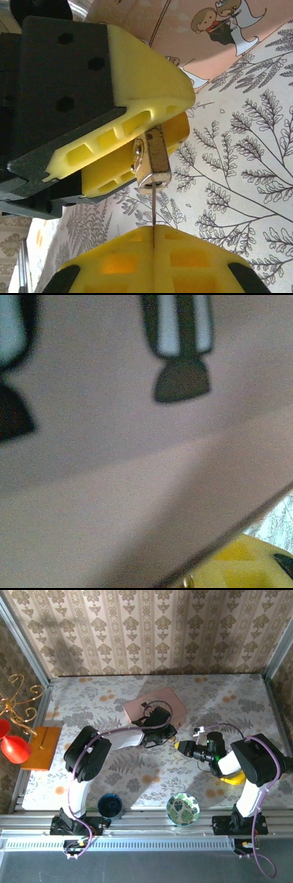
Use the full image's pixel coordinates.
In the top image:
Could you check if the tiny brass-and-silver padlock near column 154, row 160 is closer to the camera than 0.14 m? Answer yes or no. Yes.
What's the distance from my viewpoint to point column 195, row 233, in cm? It's 13.6 cm away.
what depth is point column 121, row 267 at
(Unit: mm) About 72 mm from the camera.
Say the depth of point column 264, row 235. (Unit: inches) Roughly 4.0 in.
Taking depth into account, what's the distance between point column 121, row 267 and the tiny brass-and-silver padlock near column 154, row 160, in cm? Looks like 3.7 cm.
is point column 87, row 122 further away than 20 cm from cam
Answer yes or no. No.
